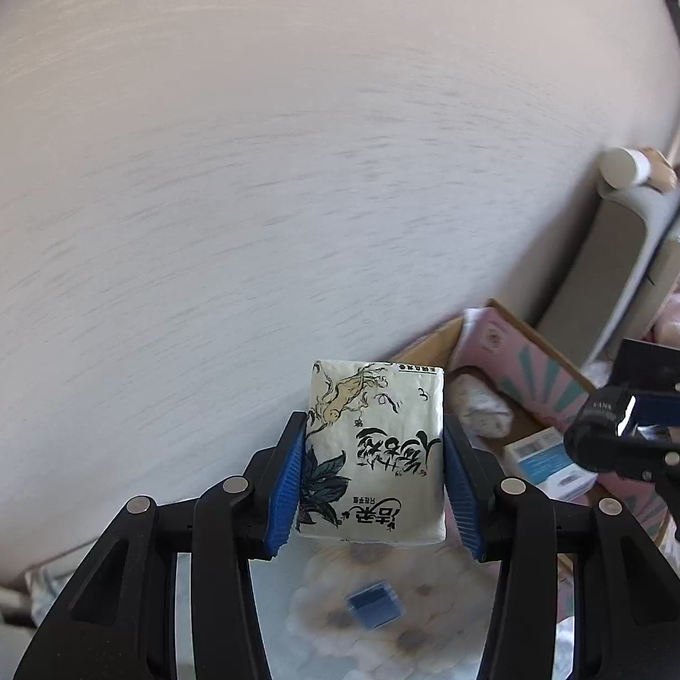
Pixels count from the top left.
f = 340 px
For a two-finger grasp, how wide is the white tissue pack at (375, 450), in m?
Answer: 0.044 metres
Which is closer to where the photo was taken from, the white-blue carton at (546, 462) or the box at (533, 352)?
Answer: the white-blue carton
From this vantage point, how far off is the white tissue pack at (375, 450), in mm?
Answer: 102 millimetres
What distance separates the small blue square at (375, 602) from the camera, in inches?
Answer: 8.2 inches
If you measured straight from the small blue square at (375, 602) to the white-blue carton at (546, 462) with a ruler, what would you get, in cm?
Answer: 19.2 centimetres
